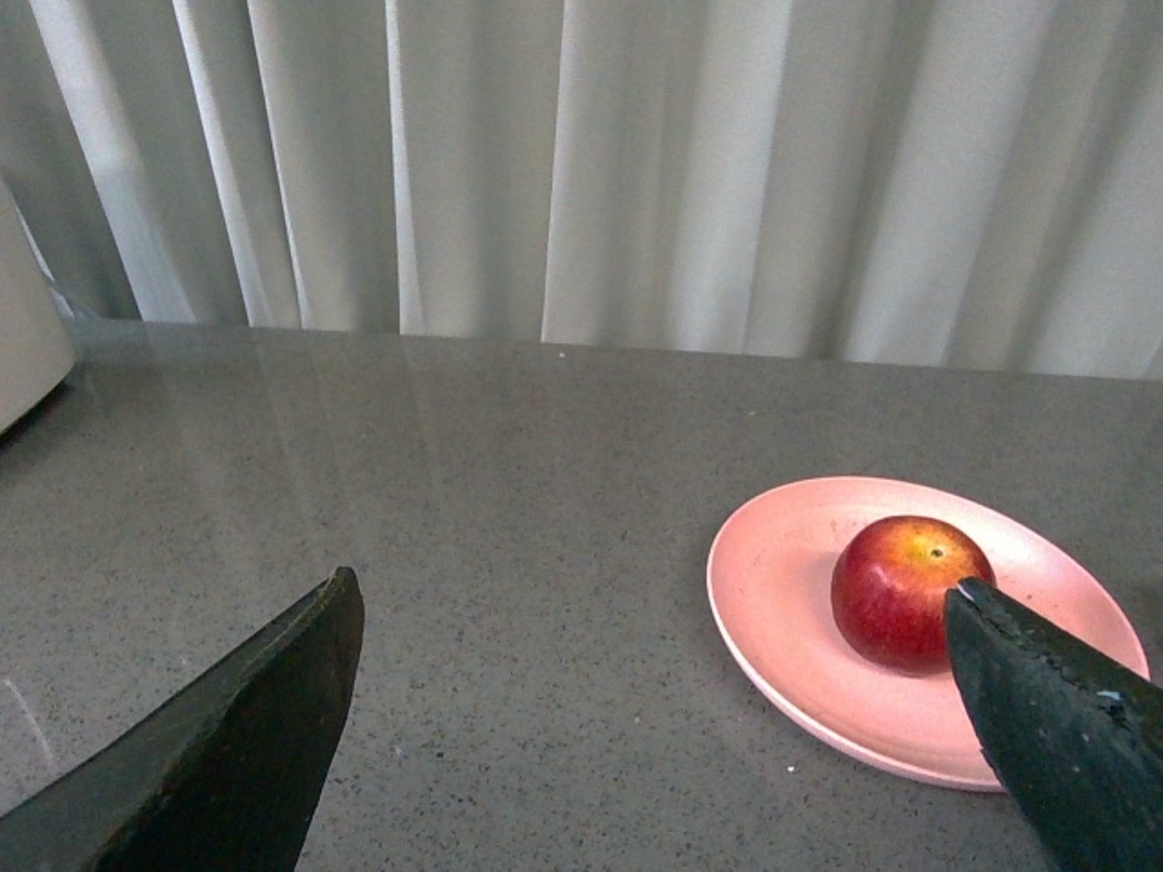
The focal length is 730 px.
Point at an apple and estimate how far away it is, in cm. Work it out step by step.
Position in the image: (894, 573)
Opposite edges: (869, 657), (944, 521)
Size in pixels = √((944 − 869)² + (657 − 521)²) = 155 px
Physical size ≈ 8.0 cm
Depth = focal length × physical size ÷ size in pixels = 730 × 8.0 ÷ 155 = 37.7 cm
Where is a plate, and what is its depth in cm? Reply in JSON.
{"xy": [769, 622], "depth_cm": 41.5}
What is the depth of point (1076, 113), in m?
0.59
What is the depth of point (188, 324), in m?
0.81
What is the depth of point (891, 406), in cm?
64.2
